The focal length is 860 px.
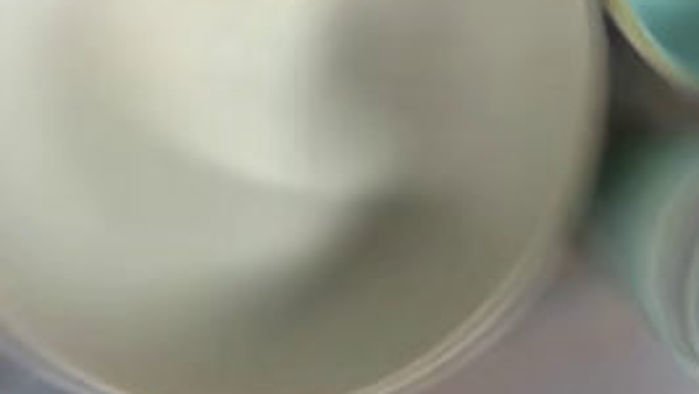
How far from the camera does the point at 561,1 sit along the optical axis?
262mm

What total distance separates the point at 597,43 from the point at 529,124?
0.03 meters

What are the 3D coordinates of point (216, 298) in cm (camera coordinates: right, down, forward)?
(-4.4, 3.3, 28.6)

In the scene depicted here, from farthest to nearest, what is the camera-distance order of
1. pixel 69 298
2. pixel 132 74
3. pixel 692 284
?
pixel 132 74
pixel 69 298
pixel 692 284

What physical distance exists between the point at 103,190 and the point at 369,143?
3.55 inches

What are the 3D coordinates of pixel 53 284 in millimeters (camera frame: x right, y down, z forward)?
(-89, 26, 261)

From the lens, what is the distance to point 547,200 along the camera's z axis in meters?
0.27

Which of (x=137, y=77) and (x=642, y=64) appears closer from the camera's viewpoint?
(x=137, y=77)

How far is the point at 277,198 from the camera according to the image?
0.30 m

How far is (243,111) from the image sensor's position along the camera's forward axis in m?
0.29

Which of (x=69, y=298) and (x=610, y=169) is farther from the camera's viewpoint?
(x=610, y=169)

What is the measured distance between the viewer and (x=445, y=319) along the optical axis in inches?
10.48

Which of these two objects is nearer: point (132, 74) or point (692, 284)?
point (692, 284)

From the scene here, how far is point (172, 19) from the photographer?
0.936ft

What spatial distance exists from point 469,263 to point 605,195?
6.4 cm

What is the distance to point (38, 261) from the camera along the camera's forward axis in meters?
0.26

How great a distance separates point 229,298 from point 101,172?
0.06 meters

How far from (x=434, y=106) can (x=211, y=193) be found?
0.08 m

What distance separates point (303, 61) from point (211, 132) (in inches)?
1.55

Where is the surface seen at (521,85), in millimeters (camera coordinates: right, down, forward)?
(57, -37, 278)

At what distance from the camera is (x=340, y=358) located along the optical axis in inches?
10.56

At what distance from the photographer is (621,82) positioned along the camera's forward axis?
32.3 cm

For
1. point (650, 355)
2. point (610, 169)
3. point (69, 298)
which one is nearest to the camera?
point (69, 298)
